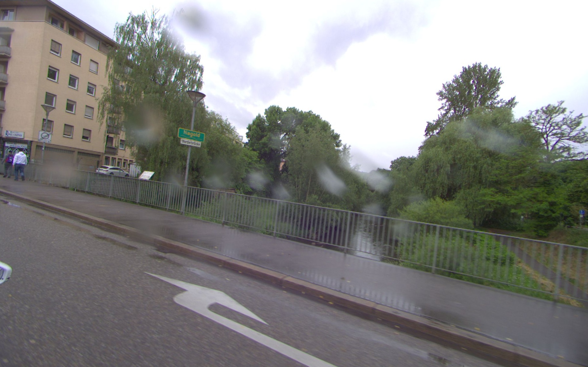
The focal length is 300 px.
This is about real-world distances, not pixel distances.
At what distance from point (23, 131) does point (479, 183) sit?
190 ft

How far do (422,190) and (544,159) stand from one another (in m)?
17.0

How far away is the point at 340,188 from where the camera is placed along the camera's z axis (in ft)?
132

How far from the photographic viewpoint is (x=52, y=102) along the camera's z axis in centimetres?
3855

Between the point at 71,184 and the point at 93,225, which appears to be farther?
the point at 71,184

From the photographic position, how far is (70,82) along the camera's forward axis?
38.1 m

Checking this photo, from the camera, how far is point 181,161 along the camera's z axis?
113ft

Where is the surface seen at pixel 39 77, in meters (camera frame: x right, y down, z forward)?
(-27.65, -11.85, 32.63)

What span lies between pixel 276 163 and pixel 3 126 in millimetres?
48541

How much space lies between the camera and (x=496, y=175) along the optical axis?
42724 millimetres

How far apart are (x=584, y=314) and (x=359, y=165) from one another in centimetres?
2590

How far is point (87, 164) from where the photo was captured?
39797mm

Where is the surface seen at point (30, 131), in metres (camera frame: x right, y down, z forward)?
(-28.67, -6.31, 32.69)

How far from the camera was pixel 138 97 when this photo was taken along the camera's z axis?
2927 centimetres

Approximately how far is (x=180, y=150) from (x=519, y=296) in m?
30.0

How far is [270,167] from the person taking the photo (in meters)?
73.6

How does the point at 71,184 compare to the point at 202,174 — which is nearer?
the point at 71,184

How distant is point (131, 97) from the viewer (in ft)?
115

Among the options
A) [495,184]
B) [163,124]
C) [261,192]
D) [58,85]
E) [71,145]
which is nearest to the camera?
[163,124]

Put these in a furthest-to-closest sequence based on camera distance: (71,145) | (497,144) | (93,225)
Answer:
(497,144)
(71,145)
(93,225)

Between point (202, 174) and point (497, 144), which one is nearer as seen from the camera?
point (202, 174)

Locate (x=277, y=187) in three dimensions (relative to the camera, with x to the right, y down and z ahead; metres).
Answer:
(-4.34, -0.96, 73.85)

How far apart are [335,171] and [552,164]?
27.2 m
